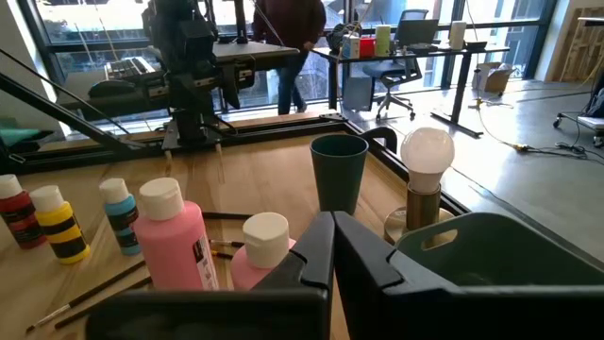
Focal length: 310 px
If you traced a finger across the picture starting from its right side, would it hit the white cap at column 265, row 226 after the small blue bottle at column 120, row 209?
no
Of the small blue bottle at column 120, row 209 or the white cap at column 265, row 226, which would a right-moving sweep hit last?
the white cap
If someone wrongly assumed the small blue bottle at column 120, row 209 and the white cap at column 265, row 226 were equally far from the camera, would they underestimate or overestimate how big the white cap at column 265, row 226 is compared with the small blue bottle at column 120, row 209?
overestimate
